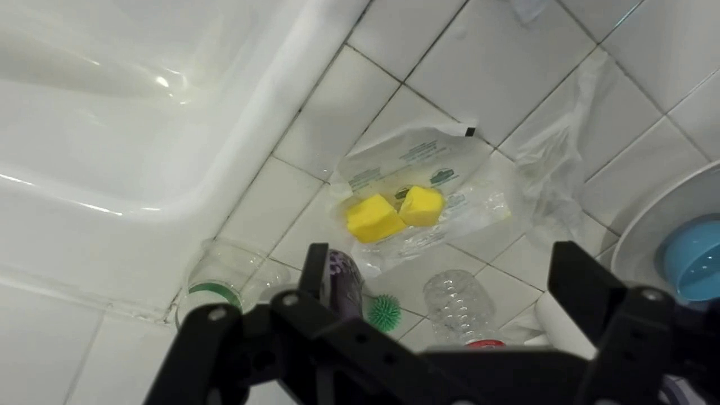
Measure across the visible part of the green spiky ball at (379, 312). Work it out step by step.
Actual size ≈ 3.6 cm
Edge pixels: (369, 310), (400, 316)
Size in pixels = √((400 - 369)² + (316 - 310)²) = 32 px
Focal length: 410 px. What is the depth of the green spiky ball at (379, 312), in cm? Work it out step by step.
Depth = focal length × actual size / size in pixels = 410 × 3.6 / 32 = 46.1 cm
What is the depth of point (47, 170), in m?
0.342
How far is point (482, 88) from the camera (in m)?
0.330
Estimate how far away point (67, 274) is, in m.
0.400
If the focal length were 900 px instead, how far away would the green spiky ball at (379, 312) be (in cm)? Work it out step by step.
Depth = focal length × actual size / size in pixels = 900 × 3.6 / 32 = 101.2 cm
